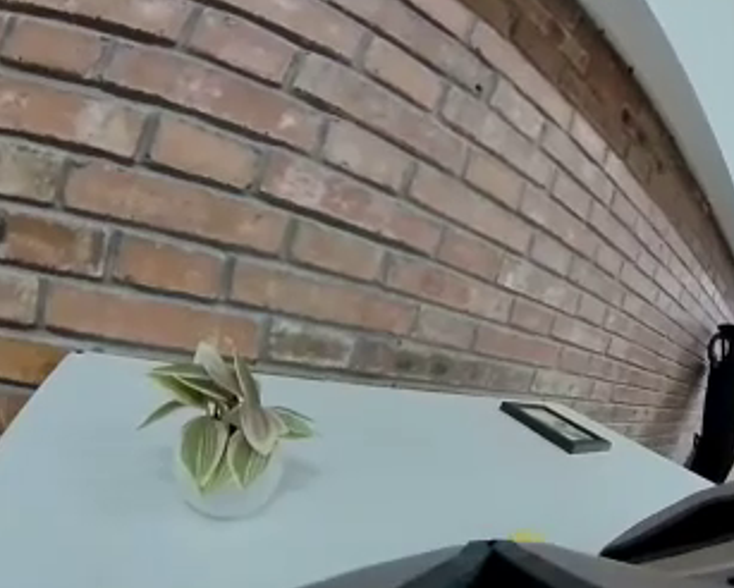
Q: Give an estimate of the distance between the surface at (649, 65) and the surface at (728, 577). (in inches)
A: About 30.3 inches
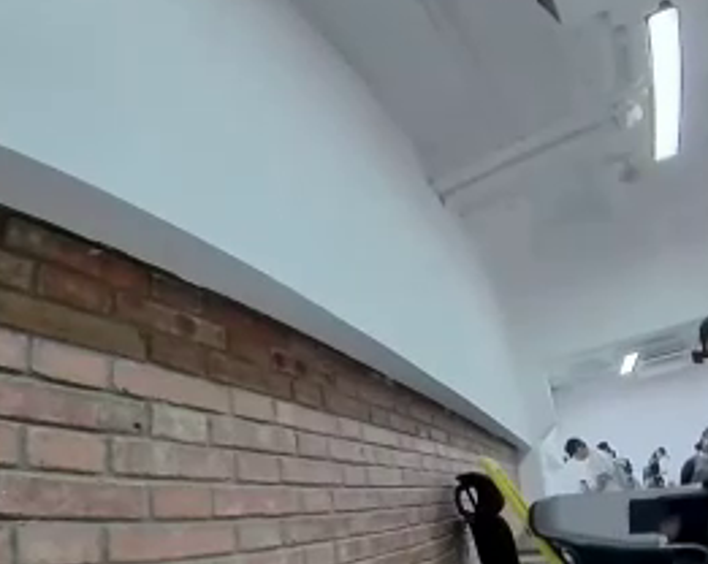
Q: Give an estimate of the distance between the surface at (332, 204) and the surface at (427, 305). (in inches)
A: About 23.0 inches
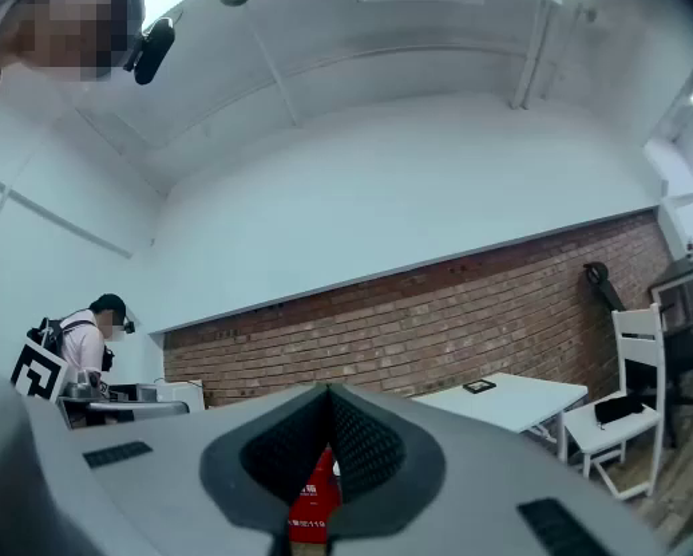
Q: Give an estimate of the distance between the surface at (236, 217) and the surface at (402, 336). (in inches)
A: About 56.6 inches
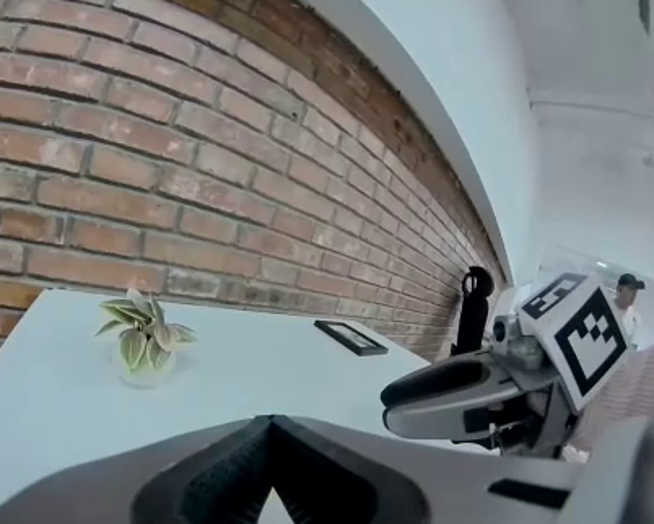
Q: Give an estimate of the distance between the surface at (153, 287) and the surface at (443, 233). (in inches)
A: About 45.1 inches
